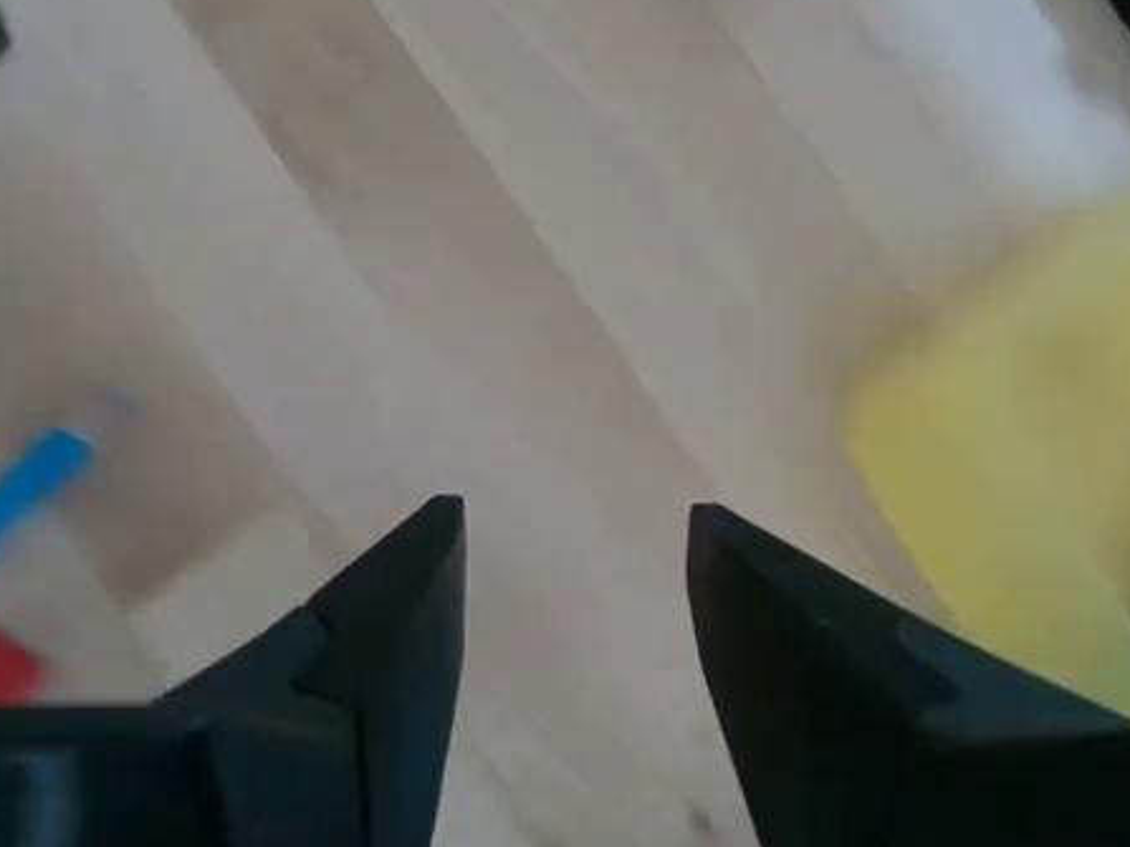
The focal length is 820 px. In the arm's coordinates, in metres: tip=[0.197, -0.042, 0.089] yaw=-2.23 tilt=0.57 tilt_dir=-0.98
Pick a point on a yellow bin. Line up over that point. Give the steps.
Yellow bin: at (1080, 433)
Spot straight below the gripper: (465, 536)
Gap right in the image ~ 0.198 m
Gap up in the image ~ 0.033 m
Image right, in the arm's axes = (cos(yaw), sin(yaw)) = (cos(-2.23), sin(-2.23)) = (-0.612, -0.790)
Image up, in the arm's axes = (-sin(yaw), cos(yaw)) = (0.790, -0.612)
Move = gap right * image right + gap up * image up = 0.198 * (-0.612, -0.790) + 0.033 * (0.790, -0.612) = (-0.095, -0.177) m
Goal = tip + move = (0.197, -0.042) + (-0.095, -0.177) = (0.102, -0.219) m
Distance to move = sqrt((-0.095)**2 + (-0.177)**2) = 0.201 m
Lined up before the move (within 0.02 m)? 0.201 >= 0.02, so no
